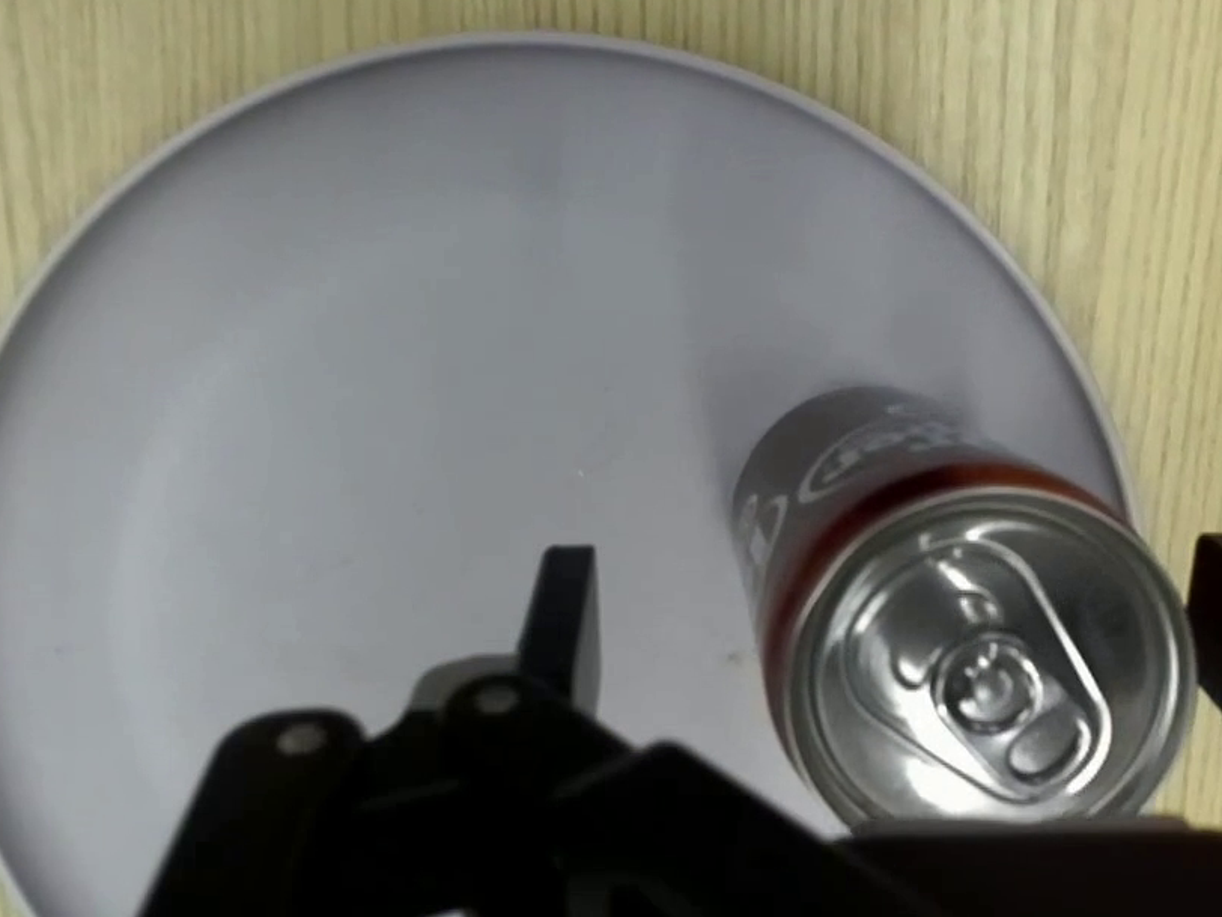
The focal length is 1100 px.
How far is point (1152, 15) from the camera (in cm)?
22.8
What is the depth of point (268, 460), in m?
0.246
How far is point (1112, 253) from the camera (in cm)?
23.7
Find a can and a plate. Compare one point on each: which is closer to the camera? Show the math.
Can: at (974, 639), depth ≈ 14.3 cm
Plate: at (419, 338), depth ≈ 24.0 cm
Compare the depths: 14.3 < 24.0
Answer: can
